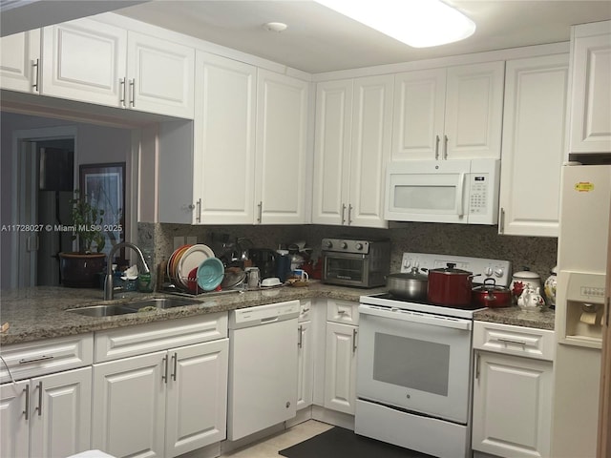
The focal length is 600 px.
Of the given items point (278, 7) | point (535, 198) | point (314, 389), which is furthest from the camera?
point (314, 389)

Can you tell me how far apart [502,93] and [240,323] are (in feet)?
6.61

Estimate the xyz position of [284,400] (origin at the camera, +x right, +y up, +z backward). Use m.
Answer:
(-0.13, -1.06, -3.74)

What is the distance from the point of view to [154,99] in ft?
10.6

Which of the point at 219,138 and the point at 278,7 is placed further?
the point at 219,138

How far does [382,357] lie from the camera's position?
360 centimetres

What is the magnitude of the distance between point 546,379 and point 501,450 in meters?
0.48

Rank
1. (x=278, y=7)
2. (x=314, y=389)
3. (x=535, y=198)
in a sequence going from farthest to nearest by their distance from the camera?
(x=314, y=389) > (x=535, y=198) > (x=278, y=7)

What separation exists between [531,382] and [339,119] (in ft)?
6.91

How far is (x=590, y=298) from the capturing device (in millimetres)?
2762

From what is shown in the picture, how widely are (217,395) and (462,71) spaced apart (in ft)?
7.82

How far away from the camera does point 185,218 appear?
11.6ft

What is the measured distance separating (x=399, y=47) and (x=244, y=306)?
68.9 inches

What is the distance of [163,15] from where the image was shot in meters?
3.03

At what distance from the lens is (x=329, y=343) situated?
12.8ft

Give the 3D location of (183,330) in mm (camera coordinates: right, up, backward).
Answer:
(-627, -524, -3102)

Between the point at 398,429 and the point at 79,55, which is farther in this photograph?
the point at 398,429

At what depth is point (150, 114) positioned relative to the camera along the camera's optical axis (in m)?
3.29

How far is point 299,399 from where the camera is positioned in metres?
3.91

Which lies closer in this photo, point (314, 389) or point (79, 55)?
point (79, 55)

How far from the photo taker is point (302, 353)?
389 cm

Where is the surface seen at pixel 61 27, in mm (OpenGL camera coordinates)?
(-1118, 926, -2760)

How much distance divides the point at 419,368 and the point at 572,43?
6.26 feet
